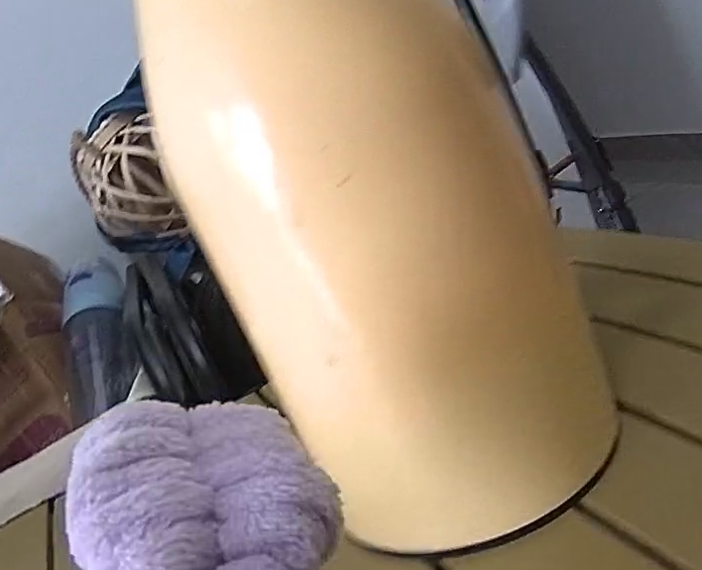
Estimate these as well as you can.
The camera is separated from the fluffy lilac scrunchie at x=195, y=548 by 12cm.
A string stretched from the tall cream thermos at x=355, y=183 to the spot at x=419, y=122 would measure 3cm.
distance from the fluffy lilac scrunchie at x=195, y=548 to the spot at x=458, y=565 is roughly 19cm
The straight-line distance between the spot at x=53, y=170 and the spot at x=317, y=412 is 88cm.
Along the camera's viewing axis, the spot at x=53, y=170 is 102cm out.
The z-distance from the camera to the spot at x=274, y=100 is 24cm.
The distance between the lens and the spot at x=458, y=565 is 27cm.
